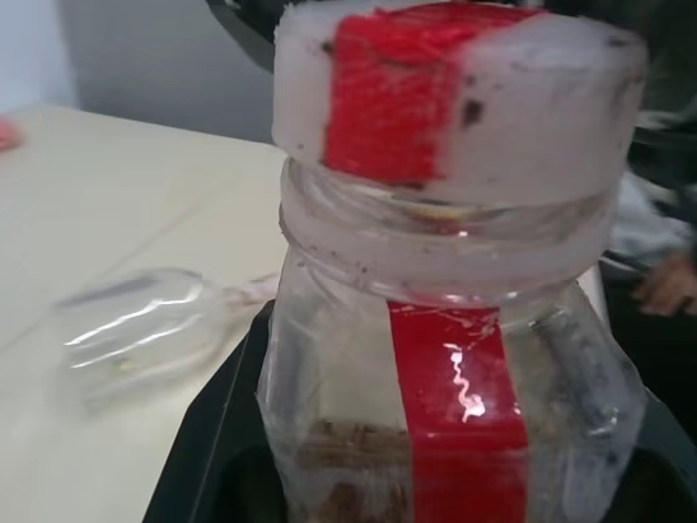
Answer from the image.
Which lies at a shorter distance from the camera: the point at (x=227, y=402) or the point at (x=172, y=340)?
The point at (x=227, y=402).
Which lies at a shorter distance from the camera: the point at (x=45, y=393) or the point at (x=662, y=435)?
The point at (x=662, y=435).
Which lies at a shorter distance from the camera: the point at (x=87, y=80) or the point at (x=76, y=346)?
The point at (x=76, y=346).
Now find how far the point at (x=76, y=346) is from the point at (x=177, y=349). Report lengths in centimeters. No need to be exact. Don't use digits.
Six centimetres.
